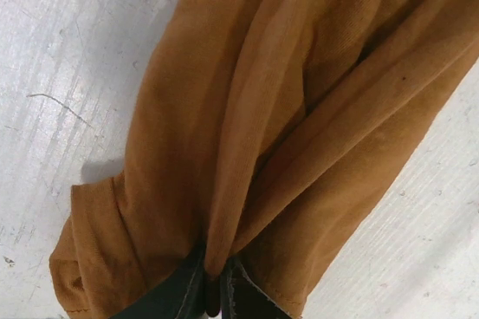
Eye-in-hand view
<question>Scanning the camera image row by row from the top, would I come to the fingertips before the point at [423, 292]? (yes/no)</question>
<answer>Yes.</answer>
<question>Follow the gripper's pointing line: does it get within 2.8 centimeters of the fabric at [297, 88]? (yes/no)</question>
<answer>No</answer>
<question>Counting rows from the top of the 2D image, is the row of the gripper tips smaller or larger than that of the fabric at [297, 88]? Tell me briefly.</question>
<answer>The row number is larger for the gripper tips.</answer>
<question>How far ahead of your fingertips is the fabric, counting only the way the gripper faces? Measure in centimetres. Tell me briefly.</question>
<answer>About 1.9 centimeters.</answer>
